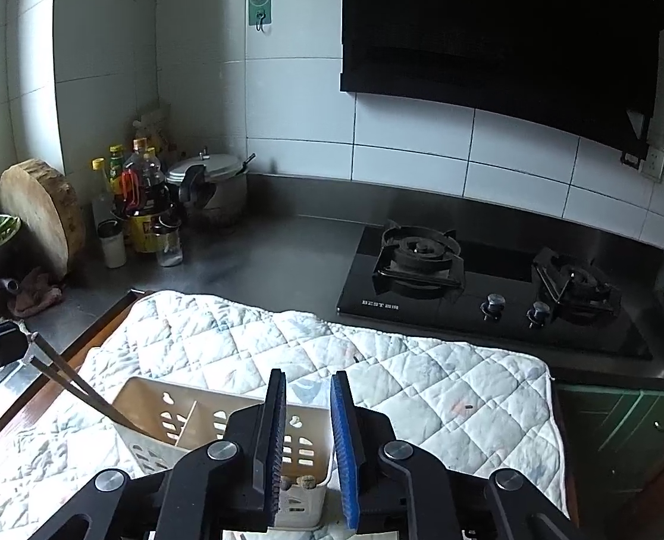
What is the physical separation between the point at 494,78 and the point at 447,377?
725 millimetres

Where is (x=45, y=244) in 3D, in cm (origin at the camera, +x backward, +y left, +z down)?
(-64.1, 64.1, -6.7)

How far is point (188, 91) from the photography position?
3.314 ft

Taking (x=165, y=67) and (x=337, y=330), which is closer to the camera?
(x=337, y=330)

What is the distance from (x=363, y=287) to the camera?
76.9 centimetres

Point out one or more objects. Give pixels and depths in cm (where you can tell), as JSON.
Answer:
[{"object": "black two-burner gas hob", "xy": [484, 284], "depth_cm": 81.4}, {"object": "white quilted cloth", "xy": [424, 391], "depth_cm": 49.1}, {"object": "cream plastic slotted utensil holder", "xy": [185, 424]}]

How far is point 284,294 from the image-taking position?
0.734 metres

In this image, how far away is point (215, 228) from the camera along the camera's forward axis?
98.8 cm

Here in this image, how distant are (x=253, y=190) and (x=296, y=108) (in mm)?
284

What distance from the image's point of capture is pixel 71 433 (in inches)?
14.24

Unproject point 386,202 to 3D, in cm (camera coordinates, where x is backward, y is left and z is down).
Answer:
(-104.0, -15.8, -19.4)

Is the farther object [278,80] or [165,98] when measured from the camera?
[165,98]

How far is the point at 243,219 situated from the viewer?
105.6cm

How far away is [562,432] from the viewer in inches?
16.32

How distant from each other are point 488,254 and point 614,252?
47.9 centimetres

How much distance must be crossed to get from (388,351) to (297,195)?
65.6cm

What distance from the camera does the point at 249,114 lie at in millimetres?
1016

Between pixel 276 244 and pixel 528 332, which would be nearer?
pixel 528 332
